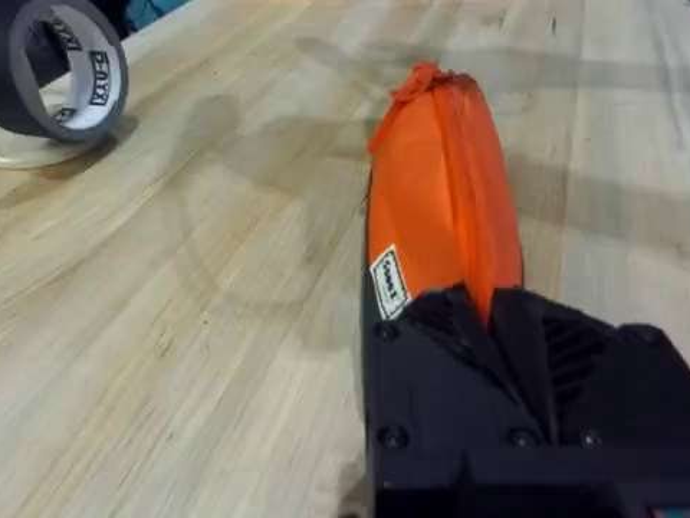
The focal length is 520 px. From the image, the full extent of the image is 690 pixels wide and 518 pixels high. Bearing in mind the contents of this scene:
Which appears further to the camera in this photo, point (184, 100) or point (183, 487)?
point (184, 100)

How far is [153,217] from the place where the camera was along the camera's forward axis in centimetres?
34.7

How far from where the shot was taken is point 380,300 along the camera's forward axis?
0.242 metres

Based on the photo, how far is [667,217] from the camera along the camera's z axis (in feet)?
1.187

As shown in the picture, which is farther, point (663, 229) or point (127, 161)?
point (127, 161)

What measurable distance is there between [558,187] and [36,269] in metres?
0.351

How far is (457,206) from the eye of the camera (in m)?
0.216

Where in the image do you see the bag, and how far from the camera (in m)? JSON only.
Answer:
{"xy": [440, 202], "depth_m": 0.225}

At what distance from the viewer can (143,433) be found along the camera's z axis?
23.9 cm

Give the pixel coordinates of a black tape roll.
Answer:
[52, 72]

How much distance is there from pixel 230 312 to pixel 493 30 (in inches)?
19.12

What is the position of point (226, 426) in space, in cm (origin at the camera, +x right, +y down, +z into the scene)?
(-5.4, 7.7, 24.2)

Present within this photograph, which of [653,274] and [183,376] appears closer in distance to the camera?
[183,376]

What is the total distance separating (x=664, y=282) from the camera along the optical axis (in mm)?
316

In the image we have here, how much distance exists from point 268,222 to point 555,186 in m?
0.213

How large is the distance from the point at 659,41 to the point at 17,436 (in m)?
0.700

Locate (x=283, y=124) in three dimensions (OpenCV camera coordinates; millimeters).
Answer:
(-51, -112, 438)

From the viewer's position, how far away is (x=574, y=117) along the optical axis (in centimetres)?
46.2

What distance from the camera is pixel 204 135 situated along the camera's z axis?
42.2 centimetres
